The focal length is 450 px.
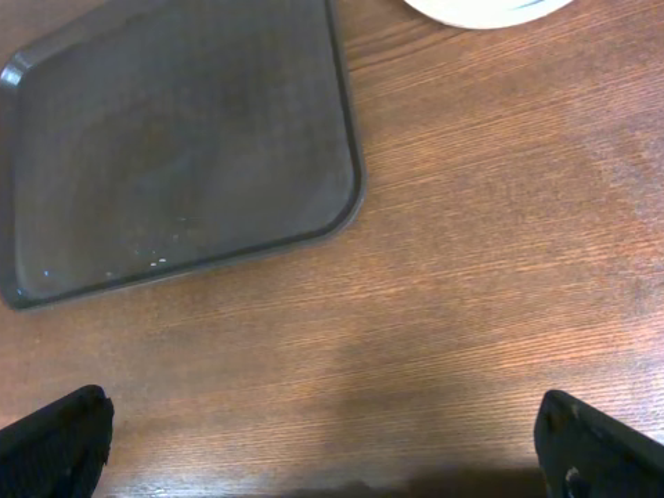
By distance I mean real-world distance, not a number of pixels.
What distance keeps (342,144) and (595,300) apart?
0.208m

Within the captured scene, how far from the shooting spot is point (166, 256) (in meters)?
0.403

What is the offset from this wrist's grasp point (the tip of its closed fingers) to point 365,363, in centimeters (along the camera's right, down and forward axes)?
(2.7, 4.8, 23.2)

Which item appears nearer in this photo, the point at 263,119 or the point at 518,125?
the point at 518,125

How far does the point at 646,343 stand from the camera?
27.0 centimetres

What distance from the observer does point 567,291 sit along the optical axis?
0.288 metres

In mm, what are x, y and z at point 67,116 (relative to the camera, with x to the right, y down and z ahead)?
(-288, -143, 476)

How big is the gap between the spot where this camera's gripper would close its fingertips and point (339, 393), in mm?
246

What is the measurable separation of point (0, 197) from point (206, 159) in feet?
0.914

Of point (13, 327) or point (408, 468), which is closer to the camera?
point (408, 468)

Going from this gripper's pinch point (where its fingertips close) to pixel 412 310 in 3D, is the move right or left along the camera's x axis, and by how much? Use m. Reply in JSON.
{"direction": "right", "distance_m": 0.060}

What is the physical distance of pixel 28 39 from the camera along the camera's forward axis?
52.2 centimetres

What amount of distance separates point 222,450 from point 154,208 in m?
0.222

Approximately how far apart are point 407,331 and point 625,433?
9.76 inches

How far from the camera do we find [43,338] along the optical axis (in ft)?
1.456

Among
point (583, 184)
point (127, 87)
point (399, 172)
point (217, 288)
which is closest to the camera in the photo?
point (583, 184)

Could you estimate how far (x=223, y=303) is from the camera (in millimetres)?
375

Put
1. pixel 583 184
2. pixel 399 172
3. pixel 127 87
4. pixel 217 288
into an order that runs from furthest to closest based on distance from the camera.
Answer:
1. pixel 127 87
2. pixel 217 288
3. pixel 399 172
4. pixel 583 184

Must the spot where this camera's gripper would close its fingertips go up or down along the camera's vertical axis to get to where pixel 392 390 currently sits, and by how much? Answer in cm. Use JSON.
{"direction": "down", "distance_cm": 6.5}

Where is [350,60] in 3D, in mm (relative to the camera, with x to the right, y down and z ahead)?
(15, -154, 366)

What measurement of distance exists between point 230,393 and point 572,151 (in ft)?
1.011

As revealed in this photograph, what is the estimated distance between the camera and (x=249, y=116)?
0.392 metres

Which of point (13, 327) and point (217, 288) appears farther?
point (13, 327)

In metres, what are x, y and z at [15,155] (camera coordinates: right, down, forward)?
(-0.360, -0.106, 0.497)

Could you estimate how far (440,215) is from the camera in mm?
323

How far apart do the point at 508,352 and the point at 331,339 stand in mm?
123

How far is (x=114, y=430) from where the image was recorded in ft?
1.302
